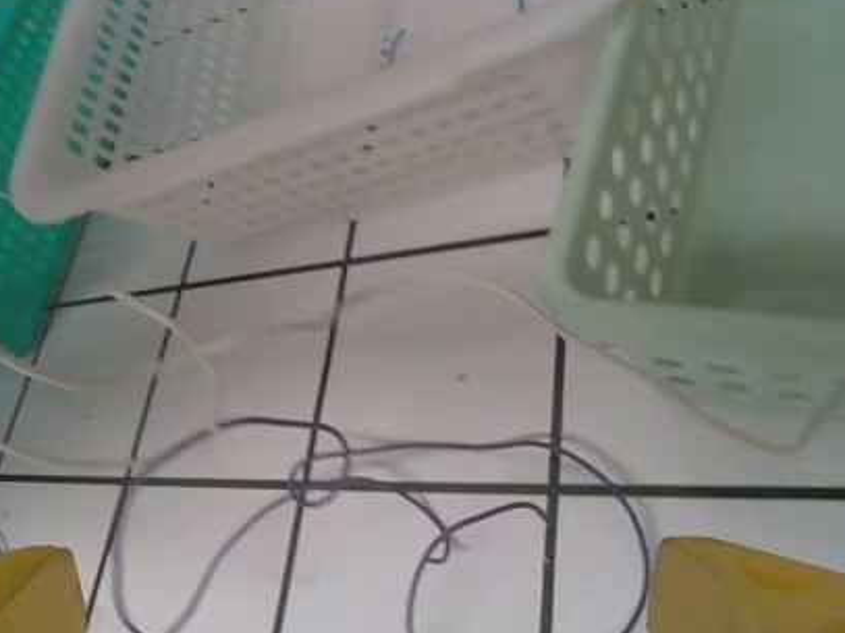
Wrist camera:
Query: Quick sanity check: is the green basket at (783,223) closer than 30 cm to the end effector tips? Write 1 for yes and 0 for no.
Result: 1
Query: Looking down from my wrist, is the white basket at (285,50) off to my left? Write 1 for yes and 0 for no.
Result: 1
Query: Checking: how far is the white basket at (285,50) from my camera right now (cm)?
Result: 45.9 cm
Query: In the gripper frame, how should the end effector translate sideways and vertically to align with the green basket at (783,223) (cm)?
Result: right: 14.0 cm / down: 2.9 cm
